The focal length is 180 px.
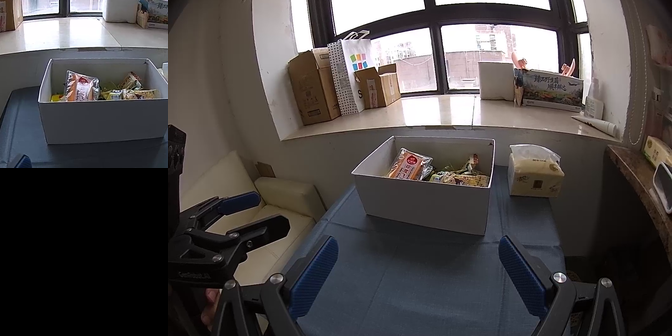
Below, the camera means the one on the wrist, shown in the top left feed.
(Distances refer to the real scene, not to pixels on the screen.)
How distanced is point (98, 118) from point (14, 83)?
36.4cm

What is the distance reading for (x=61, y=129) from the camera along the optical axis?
376 mm

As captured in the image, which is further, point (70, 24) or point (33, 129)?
point (70, 24)

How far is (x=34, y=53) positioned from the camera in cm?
55.6

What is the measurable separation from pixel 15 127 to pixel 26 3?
825 millimetres

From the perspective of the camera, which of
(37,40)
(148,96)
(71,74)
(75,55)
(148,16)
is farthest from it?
(148,16)

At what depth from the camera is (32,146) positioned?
397 mm

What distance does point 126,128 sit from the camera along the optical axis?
1.254 ft

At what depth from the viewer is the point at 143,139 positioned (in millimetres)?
407

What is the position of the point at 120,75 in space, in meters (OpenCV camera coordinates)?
(0.110, -0.026, 0.541)

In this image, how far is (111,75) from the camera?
0.540 meters

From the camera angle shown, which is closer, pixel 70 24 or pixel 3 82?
pixel 3 82

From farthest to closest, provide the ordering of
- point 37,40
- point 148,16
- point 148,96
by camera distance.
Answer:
point 148,16, point 37,40, point 148,96

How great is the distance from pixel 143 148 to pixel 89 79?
0.723ft

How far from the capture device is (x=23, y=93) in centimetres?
58.4

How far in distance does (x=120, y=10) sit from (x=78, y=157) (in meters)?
0.761

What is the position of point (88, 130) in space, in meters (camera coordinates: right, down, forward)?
(0.009, 0.099, 0.380)

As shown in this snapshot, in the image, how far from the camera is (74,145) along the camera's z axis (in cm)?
39.8

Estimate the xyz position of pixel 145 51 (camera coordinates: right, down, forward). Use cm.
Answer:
(20.6, -11.4, 59.4)

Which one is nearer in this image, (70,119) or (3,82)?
(70,119)

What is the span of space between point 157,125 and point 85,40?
0.381 m

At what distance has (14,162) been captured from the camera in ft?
0.324

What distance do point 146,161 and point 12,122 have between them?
0.353 metres
